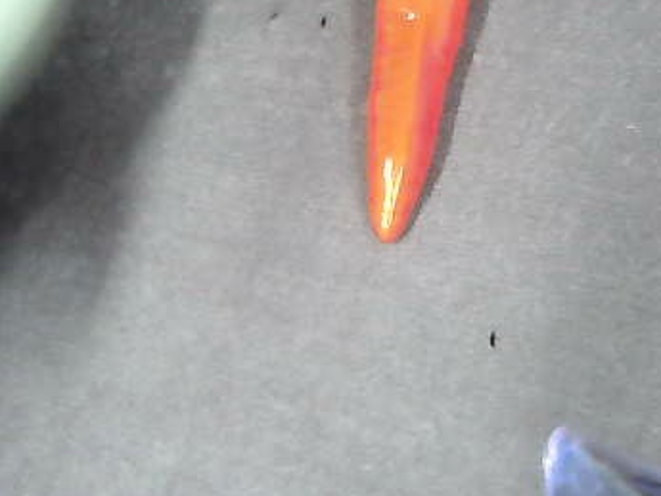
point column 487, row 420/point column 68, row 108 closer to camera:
point column 487, row 420
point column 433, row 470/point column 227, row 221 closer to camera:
point column 433, row 470
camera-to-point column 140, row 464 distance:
34.5 cm
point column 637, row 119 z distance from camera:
35.4 cm
